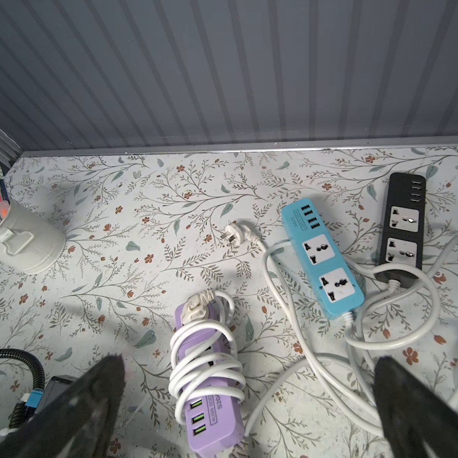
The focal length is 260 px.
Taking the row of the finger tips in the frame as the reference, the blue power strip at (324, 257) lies above it.
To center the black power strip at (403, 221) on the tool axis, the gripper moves 20.8 centimetres right and 6.7 centimetres down.
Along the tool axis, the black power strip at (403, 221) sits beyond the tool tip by 25.8 centimetres.
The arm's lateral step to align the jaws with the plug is 7.1 centimetres left.
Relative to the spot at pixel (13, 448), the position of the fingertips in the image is higher.
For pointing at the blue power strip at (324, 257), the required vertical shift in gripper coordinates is down.
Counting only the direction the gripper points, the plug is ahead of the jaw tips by 17.5 centimetres.
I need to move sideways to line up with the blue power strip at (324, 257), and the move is 9.6 centimetres right.
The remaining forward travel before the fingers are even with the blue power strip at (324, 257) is 22.8 centimetres.
